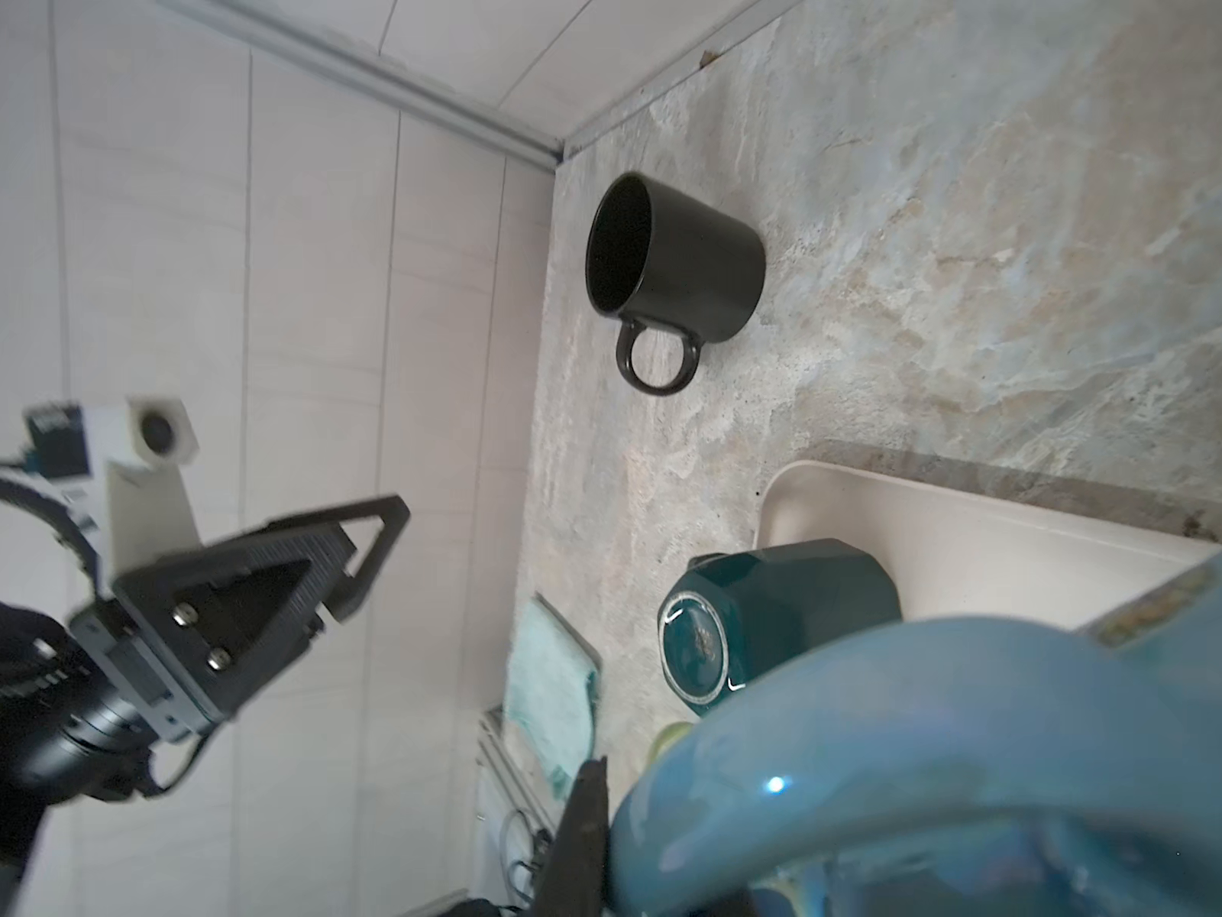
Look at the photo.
<question>What would you say the width of the mug near column 677, row 262 is? Answer in inches. Round it.</question>
<answer>5 inches</answer>
<question>The beige tray near column 977, row 555 — depth? Answer in inches. Round it.</question>
<answer>9 inches</answer>
<question>Camera distance of the mug near column 677, row 262? Answer in inches. Round it.</question>
<answer>12 inches</answer>
